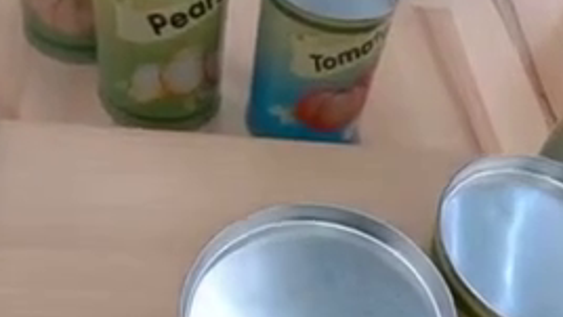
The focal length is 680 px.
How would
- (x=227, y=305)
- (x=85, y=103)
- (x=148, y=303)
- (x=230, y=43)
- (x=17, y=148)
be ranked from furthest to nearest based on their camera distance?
(x=230, y=43) > (x=85, y=103) > (x=17, y=148) > (x=148, y=303) > (x=227, y=305)

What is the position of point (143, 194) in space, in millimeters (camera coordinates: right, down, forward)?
(-58, 16, 308)

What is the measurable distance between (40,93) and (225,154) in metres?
0.128

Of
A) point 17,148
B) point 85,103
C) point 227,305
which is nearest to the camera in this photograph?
point 227,305

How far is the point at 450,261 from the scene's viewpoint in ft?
0.587

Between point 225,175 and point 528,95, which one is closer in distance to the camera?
point 225,175

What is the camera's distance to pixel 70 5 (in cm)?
38.9

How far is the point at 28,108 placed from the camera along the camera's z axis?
387 millimetres

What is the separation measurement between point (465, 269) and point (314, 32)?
176mm

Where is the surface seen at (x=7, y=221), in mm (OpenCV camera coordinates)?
(-108, 26, 288)

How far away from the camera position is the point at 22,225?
28.8cm

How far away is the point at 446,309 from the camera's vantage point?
0.554 feet

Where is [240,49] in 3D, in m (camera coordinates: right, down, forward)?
(-0.023, -0.067, 0.445)

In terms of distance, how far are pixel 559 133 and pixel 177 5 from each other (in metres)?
0.182

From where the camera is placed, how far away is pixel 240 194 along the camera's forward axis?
316 millimetres

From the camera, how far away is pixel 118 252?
0.286m

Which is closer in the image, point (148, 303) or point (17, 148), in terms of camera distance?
point (148, 303)

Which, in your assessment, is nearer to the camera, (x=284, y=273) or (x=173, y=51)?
(x=284, y=273)

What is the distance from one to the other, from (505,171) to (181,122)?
0.715 ft

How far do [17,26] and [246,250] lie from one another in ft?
1.011

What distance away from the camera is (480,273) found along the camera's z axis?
0.593 ft

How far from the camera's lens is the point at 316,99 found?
35.6 centimetres

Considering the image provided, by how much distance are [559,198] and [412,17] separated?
31.7cm
